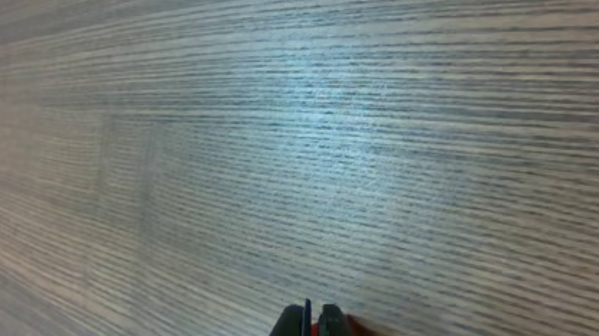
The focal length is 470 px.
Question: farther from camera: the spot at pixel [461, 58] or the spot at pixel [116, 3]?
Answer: the spot at pixel [116, 3]

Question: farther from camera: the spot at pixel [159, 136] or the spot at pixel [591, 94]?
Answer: the spot at pixel [159, 136]

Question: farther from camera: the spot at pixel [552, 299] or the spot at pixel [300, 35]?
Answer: the spot at pixel [300, 35]

